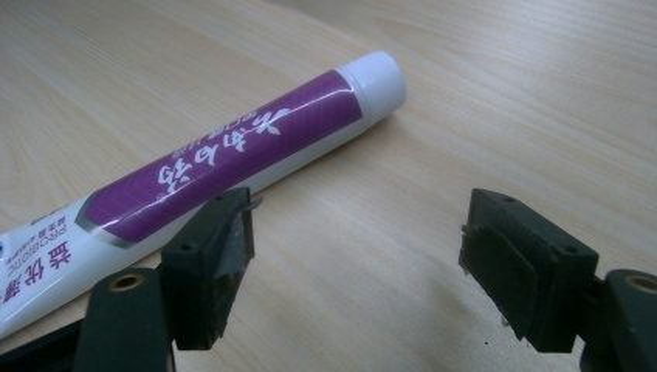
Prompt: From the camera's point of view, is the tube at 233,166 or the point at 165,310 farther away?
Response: the tube at 233,166

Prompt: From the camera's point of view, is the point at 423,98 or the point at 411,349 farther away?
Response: the point at 423,98

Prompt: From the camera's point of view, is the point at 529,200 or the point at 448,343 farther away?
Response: the point at 529,200

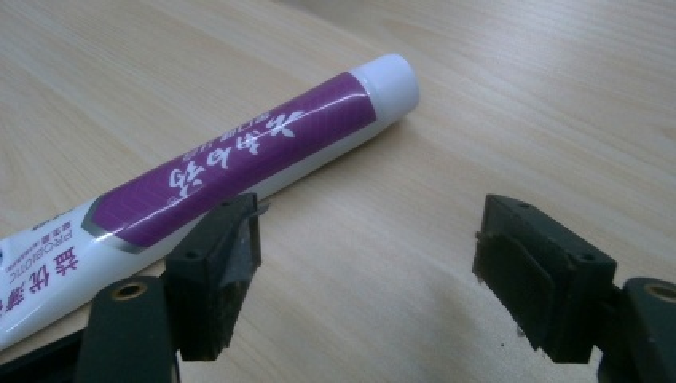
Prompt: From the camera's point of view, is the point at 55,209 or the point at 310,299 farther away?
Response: the point at 55,209

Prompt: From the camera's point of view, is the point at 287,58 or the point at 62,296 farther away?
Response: the point at 287,58

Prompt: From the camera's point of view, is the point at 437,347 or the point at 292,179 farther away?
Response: the point at 292,179

